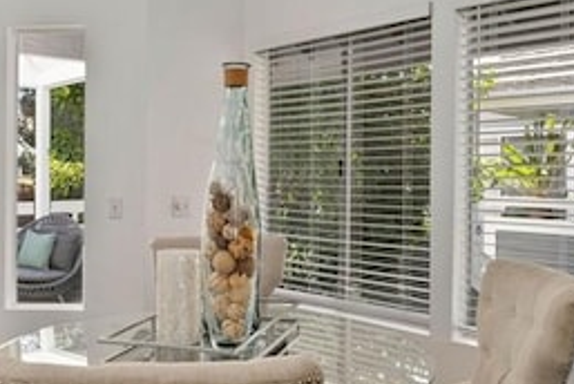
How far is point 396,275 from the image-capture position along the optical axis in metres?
3.50

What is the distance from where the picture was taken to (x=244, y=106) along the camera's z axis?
1.85 metres

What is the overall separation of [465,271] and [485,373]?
111 centimetres

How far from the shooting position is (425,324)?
3.36m

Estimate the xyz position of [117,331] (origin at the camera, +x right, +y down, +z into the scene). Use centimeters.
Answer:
(-54, 45, 223)

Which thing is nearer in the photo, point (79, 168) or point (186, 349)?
point (186, 349)

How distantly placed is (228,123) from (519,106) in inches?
62.7

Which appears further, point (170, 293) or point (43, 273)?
point (43, 273)

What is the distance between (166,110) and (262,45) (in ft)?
2.36

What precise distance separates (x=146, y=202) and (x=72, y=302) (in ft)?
2.23

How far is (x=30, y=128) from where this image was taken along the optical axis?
375 centimetres

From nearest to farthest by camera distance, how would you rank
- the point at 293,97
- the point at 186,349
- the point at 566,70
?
1. the point at 186,349
2. the point at 566,70
3. the point at 293,97

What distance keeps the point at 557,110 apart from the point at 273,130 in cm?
177

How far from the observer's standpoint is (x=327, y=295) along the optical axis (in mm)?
3871

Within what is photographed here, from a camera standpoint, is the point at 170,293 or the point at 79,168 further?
the point at 79,168

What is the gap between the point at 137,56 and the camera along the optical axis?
12.4 ft

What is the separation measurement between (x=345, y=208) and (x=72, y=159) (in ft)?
4.87

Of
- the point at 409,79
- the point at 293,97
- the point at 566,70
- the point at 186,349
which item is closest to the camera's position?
the point at 186,349

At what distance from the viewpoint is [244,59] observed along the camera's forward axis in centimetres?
420

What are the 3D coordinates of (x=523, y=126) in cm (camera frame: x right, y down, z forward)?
(96, -27, 296)

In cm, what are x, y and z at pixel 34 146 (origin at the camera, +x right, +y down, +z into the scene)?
(-136, -24, 374)

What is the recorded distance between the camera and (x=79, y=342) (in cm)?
215

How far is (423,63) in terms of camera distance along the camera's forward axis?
3.36 m
